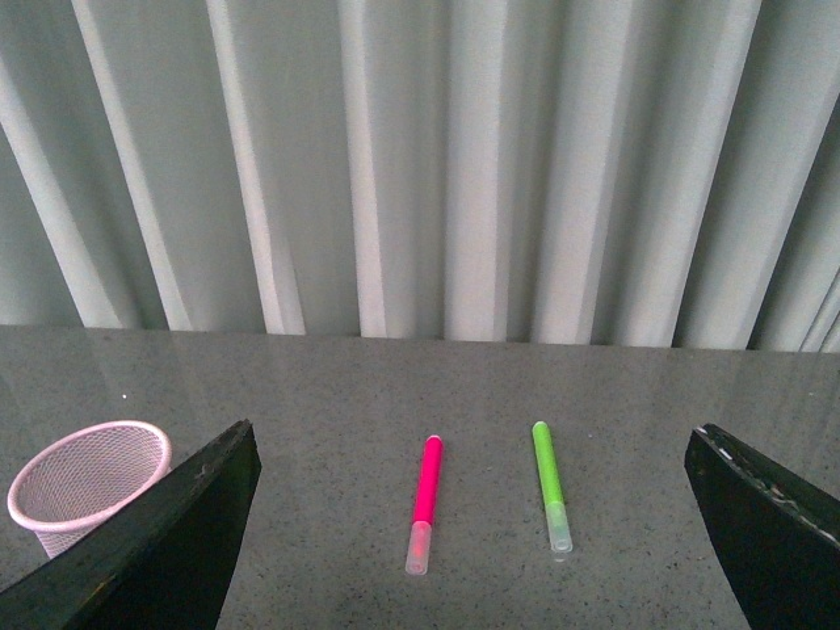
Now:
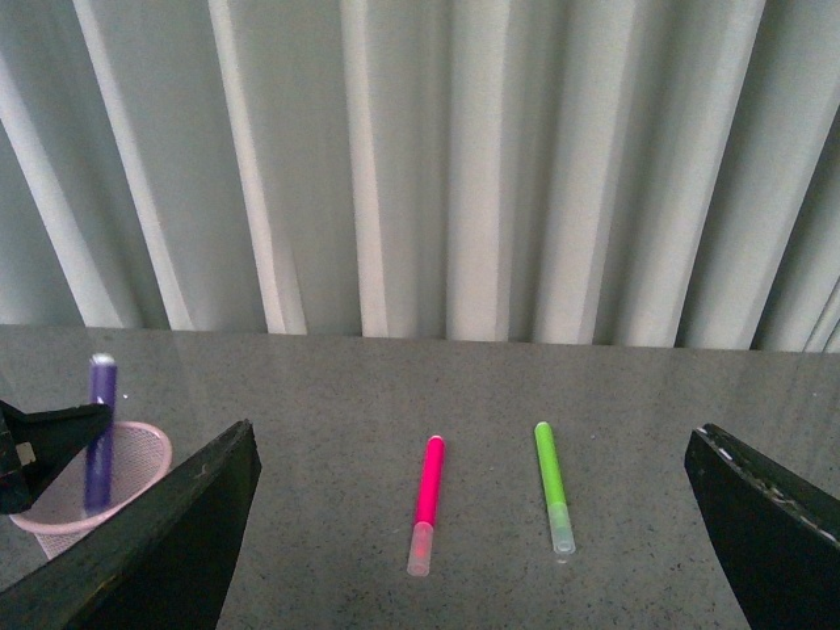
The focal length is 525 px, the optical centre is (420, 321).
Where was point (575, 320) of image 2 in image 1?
[573, 320]
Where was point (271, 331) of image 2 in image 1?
[269, 331]
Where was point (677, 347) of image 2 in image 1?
[675, 347]
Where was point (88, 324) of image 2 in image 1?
[87, 325]
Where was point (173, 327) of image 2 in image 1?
[172, 327]
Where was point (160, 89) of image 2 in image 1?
[159, 91]
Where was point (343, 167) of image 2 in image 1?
[341, 168]
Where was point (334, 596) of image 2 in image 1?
[332, 595]
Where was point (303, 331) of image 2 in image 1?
[302, 331]
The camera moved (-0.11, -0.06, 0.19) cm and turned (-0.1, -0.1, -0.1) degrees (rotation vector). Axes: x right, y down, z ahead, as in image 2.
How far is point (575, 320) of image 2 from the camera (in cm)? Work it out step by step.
Same point in image 1: (573, 320)
Lens distortion: small
With the camera's turn undone = (573, 320) rotated by (0.1, 0.1, 0.1) degrees = (574, 319)
Shift in x = 574 − 575 = -1 px, too small to triangulate
Depth ≈ 63.7 cm
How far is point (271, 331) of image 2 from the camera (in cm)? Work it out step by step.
Same point in image 1: (269, 331)
Lens distortion: small
With the camera's turn undone = (269, 331) rotated by (0.1, 0.1, 0.1) degrees = (270, 330)
Shift in x = 270 − 271 = -1 px, too small to triangulate
Depth ≈ 67.8 cm
